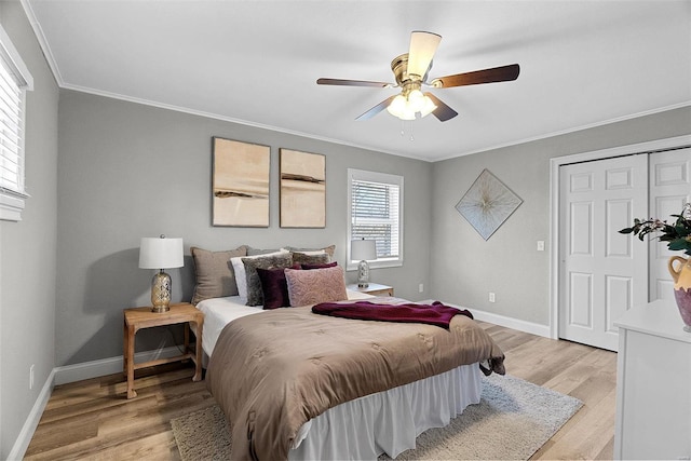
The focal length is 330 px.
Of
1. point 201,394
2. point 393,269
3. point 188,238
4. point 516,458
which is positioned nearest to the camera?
point 516,458

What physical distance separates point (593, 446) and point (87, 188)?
13.7 feet

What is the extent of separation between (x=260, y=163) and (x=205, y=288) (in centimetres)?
147

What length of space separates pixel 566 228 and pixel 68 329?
5.14m

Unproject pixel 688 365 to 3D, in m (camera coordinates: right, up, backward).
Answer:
(1.31, -0.51, -1.27)

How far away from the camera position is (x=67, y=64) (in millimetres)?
2453

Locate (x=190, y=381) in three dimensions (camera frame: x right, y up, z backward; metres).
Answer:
(-1.33, -1.30, -2.86)

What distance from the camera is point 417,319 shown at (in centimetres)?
233

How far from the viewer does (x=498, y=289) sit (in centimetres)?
457

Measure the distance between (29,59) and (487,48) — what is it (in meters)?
2.80

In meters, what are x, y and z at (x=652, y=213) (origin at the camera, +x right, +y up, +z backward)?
(3.04, 0.17, -3.31)

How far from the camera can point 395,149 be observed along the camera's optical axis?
15.9ft

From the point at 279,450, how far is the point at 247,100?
279cm

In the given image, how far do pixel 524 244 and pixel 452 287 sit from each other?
1292 mm

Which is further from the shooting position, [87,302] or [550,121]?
[550,121]

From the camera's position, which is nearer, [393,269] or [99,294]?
[99,294]

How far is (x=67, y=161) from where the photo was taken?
9.19ft

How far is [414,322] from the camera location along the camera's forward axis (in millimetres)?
2309

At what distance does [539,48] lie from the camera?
219 cm

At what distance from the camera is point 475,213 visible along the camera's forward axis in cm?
483

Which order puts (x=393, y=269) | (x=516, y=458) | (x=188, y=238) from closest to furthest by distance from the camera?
(x=516, y=458), (x=188, y=238), (x=393, y=269)

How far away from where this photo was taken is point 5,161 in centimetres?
163

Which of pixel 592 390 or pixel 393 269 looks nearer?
pixel 592 390
